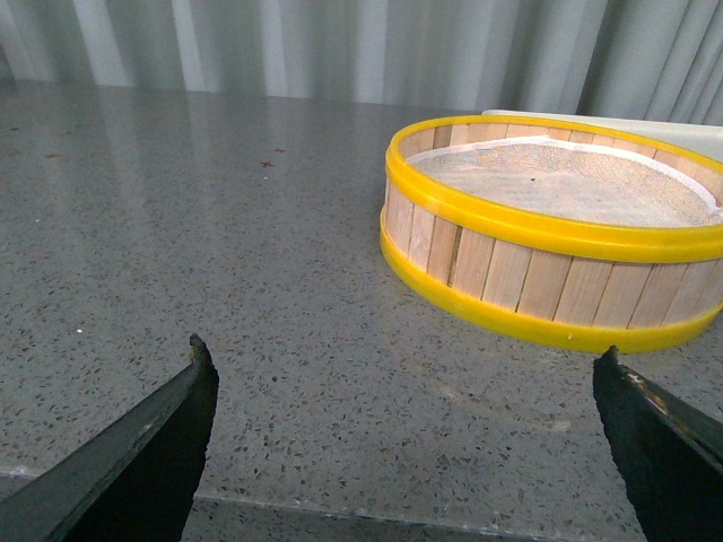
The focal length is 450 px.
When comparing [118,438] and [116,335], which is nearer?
[118,438]

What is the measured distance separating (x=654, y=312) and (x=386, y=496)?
0.158 m

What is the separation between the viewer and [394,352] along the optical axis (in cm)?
21.9

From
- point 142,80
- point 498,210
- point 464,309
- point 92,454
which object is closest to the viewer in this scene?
point 92,454

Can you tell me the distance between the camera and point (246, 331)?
0.743 ft

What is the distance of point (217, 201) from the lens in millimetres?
366

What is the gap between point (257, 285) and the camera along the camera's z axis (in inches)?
10.38

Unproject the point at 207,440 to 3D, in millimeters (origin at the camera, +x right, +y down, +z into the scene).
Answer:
(-32, 34, 94)

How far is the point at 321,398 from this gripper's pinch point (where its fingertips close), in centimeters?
9.8

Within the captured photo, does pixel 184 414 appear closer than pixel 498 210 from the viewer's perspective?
Yes

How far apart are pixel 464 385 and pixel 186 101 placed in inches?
27.20

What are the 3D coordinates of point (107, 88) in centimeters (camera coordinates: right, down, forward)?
(-43.8, -32.6, 77.2)

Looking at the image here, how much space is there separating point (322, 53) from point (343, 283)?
58.5cm

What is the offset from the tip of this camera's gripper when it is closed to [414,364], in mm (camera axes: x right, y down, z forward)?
(16, 20, 111)

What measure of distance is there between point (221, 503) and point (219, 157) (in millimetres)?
384

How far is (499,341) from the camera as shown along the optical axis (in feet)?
0.755

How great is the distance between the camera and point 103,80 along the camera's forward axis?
0.754m

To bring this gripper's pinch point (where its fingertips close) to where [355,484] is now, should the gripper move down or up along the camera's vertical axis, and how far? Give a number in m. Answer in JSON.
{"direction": "down", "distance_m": 0.052}

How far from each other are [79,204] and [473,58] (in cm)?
59.5

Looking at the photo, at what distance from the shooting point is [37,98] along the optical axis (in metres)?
0.678

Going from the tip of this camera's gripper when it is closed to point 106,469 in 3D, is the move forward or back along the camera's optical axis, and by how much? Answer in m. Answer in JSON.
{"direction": "back", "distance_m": 0.036}

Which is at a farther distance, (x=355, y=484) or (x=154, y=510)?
(x=355, y=484)

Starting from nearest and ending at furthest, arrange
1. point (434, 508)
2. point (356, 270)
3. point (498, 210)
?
point (434, 508), point (498, 210), point (356, 270)

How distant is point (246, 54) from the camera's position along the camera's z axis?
2.380 ft

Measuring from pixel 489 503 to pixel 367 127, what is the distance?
0.550 meters

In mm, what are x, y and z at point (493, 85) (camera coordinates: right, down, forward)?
(211, -307, 716)

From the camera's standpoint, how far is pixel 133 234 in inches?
12.22
